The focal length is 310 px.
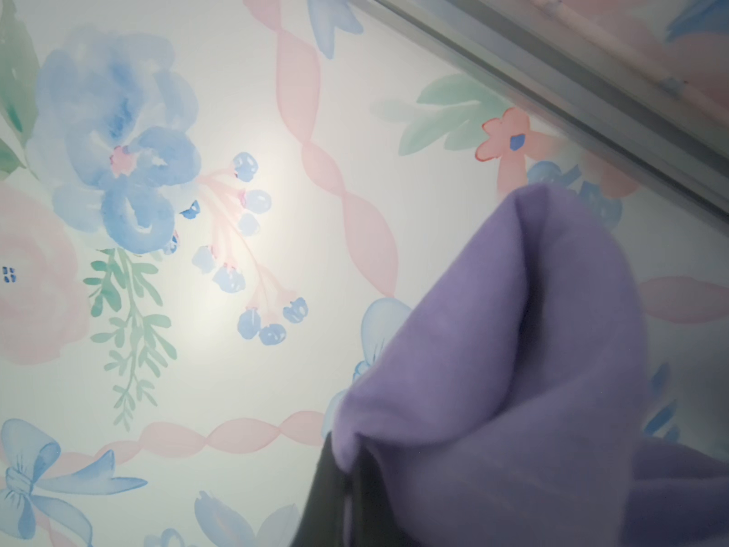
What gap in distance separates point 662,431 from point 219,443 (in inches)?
15.54

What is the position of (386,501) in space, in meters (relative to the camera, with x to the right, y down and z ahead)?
(0.005, 0.046, 0.066)

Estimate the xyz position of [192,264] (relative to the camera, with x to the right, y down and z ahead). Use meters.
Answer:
(-0.145, -0.007, 0.250)

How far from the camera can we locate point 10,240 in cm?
24.6

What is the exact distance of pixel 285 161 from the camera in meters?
0.233

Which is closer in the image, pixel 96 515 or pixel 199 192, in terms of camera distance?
pixel 199 192

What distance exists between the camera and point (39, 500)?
0.304 meters

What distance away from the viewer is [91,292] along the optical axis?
25.6cm

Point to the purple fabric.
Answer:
[524,354]

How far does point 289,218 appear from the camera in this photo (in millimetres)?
242

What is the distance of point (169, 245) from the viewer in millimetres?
247

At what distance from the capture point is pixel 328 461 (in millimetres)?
77

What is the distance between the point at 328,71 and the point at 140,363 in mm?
284

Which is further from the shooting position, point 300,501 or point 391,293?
point 300,501

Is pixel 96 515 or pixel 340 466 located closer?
pixel 340 466

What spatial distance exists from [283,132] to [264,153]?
0.020 metres

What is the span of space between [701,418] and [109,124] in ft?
1.745

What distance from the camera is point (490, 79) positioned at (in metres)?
0.216
